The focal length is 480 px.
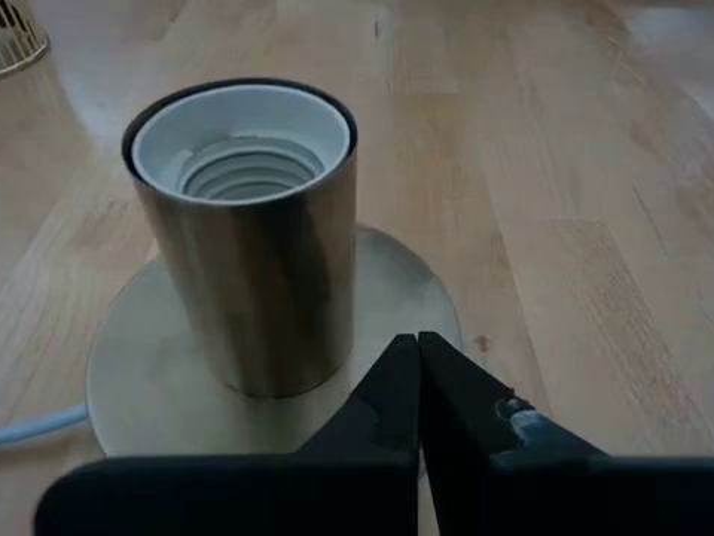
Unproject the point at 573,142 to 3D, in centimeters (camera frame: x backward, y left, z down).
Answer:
(-23.4, -10.7, -6.2)

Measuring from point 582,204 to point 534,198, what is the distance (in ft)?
0.066

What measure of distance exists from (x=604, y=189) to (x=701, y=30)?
221 mm

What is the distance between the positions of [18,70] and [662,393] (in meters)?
0.349

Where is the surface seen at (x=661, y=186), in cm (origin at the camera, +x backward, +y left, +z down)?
(-21.0, -13.6, -3.6)

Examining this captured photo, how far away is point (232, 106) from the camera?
0.099 metres

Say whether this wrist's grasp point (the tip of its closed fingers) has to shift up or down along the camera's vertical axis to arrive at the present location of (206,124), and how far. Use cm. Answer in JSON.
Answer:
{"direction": "up", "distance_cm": 4.9}

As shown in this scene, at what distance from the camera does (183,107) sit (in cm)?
9.7

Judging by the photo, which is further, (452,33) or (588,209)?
(452,33)

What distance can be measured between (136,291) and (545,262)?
143 mm

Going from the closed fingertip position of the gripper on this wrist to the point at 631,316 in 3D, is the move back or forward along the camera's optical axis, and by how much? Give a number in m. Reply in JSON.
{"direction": "forward", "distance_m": 0.052}

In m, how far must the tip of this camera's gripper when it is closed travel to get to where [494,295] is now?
0.068

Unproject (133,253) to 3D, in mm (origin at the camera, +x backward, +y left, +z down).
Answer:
(-182, 83, -5)

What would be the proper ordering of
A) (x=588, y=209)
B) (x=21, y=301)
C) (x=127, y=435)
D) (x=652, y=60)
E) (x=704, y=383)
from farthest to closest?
(x=652, y=60) > (x=588, y=209) > (x=21, y=301) > (x=704, y=383) > (x=127, y=435)

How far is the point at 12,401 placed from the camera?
0.141m

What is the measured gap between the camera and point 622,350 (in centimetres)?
15.1

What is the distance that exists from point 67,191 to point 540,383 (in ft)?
0.660

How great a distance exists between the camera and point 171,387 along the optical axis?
0.131m

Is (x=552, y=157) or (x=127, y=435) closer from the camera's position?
(x=127, y=435)

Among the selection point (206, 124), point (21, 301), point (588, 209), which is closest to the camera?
point (206, 124)

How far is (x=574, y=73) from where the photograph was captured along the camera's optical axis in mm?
280

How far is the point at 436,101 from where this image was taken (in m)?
0.256

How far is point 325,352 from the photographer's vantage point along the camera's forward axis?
122mm

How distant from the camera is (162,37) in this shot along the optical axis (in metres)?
0.306

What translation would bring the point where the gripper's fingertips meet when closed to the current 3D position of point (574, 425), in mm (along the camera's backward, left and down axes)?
(-25, -48, 25)

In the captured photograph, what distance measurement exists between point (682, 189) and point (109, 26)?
0.346 metres
